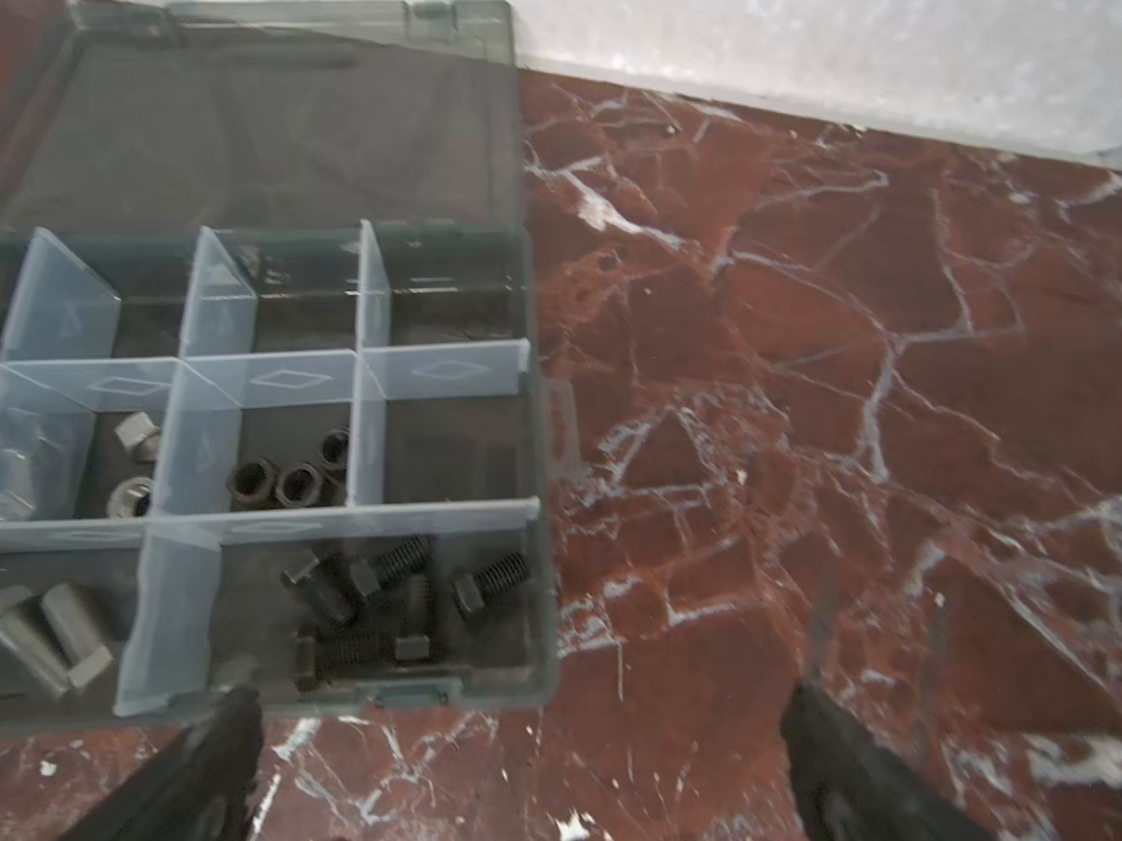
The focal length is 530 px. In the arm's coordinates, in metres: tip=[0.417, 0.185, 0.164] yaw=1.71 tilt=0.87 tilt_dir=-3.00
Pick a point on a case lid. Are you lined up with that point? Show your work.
Case lid: at (272, 141)
Going straight down, the gripper lands at: (512, 682)
Gap right in the image ≈ -0.149 m
Gap up in the image ≈ 0.285 m
Image right, in the arm's axes = (cos(yaw), sin(yaw)) = (cos(1.71), sin(1.71)) = (-0.139, 0.990)
Image up, in the arm's axes = (-sin(yaw), cos(yaw)) = (-0.990, -0.139)
Move = gap right · image right + gap up · image up = -0.149 · (-0.139, 0.990) + 0.285 · (-0.990, -0.139) = (-0.261, -0.187) m
Target = tip + move = (0.417, 0.185) + (-0.261, -0.187) = (0.156, -0.002) m
Length of the move = √((-0.261)² + (-0.187)²) = 0.321 m
Lined up (within 0.02 m)? 0.321 ≥ 0.02, so no
